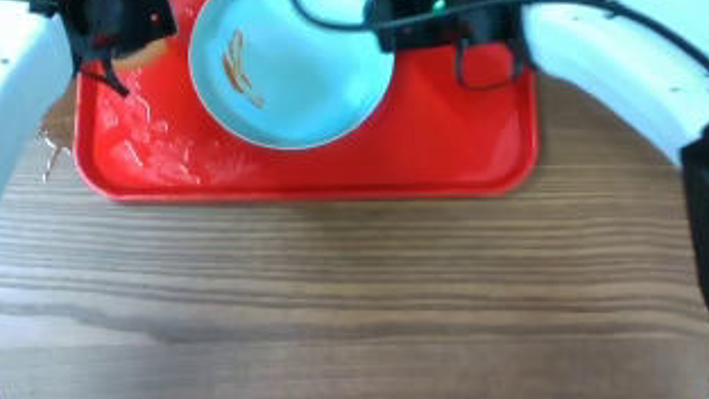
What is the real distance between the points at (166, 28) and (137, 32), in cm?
2.1
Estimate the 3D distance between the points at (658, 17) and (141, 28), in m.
0.367
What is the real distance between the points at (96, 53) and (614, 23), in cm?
37.3
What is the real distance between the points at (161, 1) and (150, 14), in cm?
1.3
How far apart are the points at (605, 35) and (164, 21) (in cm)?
32.8
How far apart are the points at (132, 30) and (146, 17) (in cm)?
1.4
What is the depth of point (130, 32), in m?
0.748
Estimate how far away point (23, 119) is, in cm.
53.2
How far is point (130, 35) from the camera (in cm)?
74.8
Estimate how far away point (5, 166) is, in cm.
51.5
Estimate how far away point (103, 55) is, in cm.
75.3
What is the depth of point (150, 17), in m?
0.748
